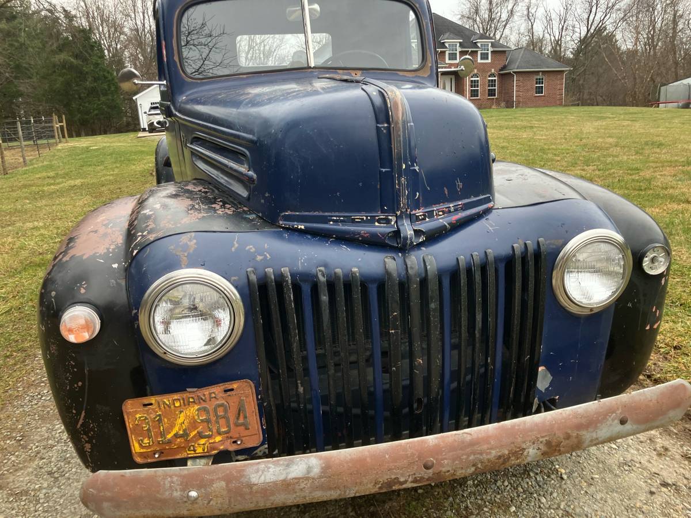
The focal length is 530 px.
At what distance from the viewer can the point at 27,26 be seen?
32.8 m

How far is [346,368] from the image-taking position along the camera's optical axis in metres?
1.73

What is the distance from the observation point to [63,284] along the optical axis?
5.64 ft

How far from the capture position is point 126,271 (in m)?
1.74

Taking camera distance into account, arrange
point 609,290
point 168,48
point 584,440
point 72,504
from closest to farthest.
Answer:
point 584,440
point 609,290
point 72,504
point 168,48

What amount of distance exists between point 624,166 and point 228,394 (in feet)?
34.7

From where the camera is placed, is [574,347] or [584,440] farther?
[574,347]

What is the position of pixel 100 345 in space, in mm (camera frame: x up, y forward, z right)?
(-275, 1688, -782)

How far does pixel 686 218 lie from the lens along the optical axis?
6090mm

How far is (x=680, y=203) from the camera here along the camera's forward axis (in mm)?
6918

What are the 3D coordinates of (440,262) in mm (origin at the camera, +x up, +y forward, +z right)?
(-10, 1737, 311)

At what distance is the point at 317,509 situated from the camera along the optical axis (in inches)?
86.2

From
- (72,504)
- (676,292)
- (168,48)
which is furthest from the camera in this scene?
(676,292)

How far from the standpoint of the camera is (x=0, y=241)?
6.76 metres

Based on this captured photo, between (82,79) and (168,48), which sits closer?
(168,48)

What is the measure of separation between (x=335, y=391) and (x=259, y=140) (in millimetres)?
945

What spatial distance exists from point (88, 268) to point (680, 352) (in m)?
3.38

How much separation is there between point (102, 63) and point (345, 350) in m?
40.4

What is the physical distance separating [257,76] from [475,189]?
152 cm

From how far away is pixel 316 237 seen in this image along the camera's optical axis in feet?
5.85

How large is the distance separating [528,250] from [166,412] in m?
1.31

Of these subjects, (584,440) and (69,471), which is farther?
(69,471)

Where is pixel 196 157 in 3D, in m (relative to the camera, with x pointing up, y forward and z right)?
(0.55, 2.87, -0.81)
